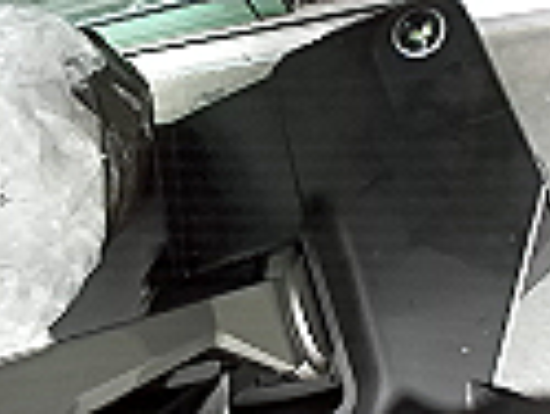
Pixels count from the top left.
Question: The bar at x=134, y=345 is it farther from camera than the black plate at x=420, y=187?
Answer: No.

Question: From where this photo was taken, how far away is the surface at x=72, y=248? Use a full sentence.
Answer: The distance between the lens and the surface at x=72, y=248 is 0.338 m.

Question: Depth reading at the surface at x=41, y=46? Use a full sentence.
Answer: The range from the camera to the surface at x=41, y=46 is 0.327 m.

